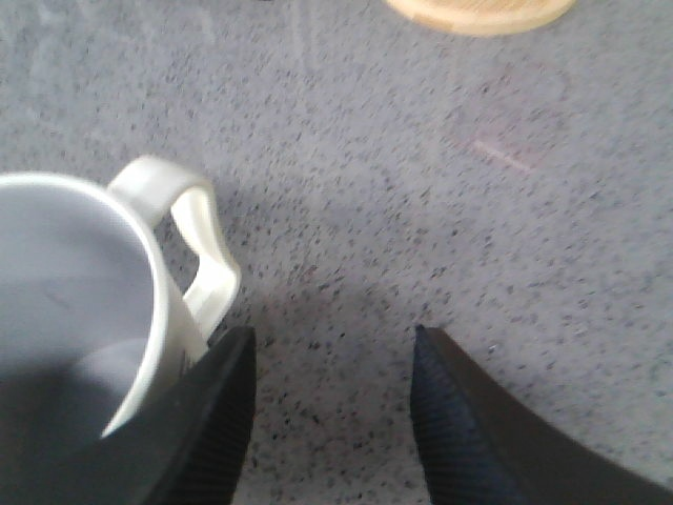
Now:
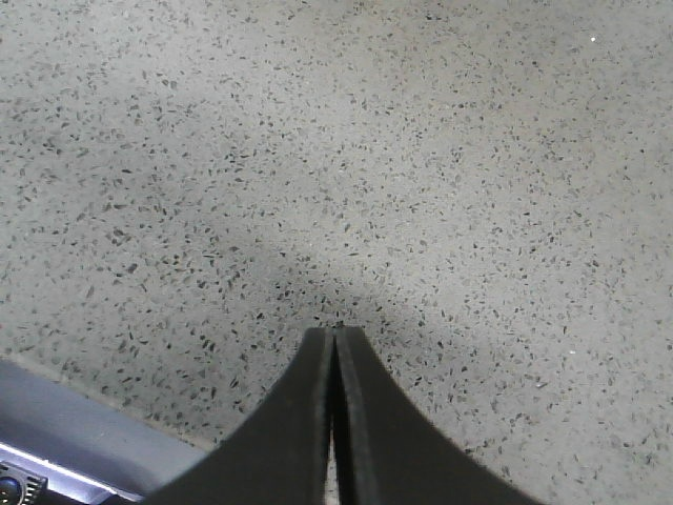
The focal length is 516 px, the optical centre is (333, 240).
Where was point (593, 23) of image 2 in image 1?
out of view
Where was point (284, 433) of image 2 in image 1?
on the gripper
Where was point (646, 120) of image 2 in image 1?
out of view
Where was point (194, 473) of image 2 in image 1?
on the gripper
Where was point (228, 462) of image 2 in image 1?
on the gripper
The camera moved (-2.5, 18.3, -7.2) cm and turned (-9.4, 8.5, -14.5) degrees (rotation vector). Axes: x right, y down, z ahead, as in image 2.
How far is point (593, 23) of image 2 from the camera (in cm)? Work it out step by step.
Same point in image 1: out of view, so can't triangulate
Estimated depth ~ 29.4 cm
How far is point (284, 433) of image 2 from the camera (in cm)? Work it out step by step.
Same point in image 1: it moves with the camera, so can't triangulate
Estimated depth ~ 7.2 cm
